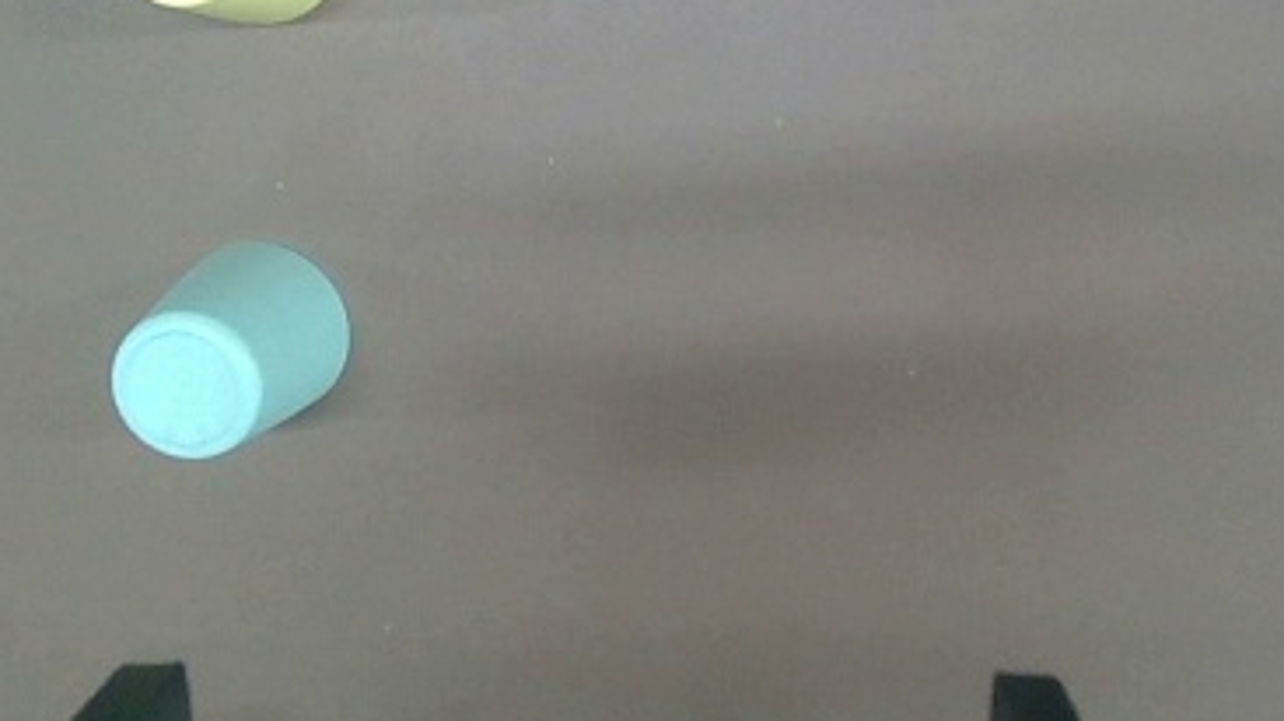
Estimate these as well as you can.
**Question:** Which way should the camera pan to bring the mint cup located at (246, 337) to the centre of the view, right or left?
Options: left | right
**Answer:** left

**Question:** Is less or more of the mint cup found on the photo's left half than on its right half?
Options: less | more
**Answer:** more

